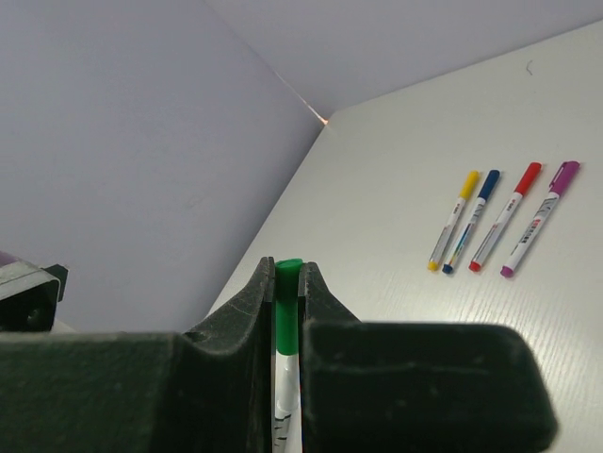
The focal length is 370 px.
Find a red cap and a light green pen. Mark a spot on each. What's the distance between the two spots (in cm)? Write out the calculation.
Red cap: at (529, 178), depth ≈ 40.1 cm
Light green pen: at (287, 269), depth ≈ 13.9 cm
Offset in the image plane ≈ 25.7 cm
Depth offset = 40.1 − 13.9 = 26.2 cm
Straight-line distance = √(offset in the image plane² + depth offset²) = √(25.7² + 26.2²) = 36.7 cm
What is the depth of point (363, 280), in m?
0.50
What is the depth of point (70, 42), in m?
0.65
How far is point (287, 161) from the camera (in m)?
0.93
